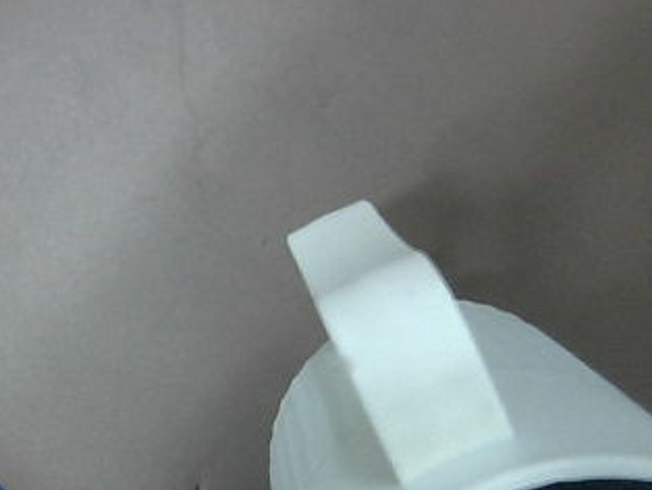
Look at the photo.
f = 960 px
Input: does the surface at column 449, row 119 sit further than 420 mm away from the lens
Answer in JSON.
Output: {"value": false}
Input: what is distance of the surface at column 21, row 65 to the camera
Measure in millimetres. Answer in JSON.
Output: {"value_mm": 263}
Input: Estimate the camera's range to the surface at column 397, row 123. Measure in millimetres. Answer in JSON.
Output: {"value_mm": 261}
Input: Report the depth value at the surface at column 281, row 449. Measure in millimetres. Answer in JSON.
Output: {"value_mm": 197}
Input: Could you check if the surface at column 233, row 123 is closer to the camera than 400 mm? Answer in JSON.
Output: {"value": true}
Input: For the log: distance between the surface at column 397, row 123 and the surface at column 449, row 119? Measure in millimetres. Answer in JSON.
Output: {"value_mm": 13}
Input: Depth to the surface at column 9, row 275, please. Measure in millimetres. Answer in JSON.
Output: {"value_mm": 276}
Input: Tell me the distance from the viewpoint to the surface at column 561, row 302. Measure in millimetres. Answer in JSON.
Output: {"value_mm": 269}
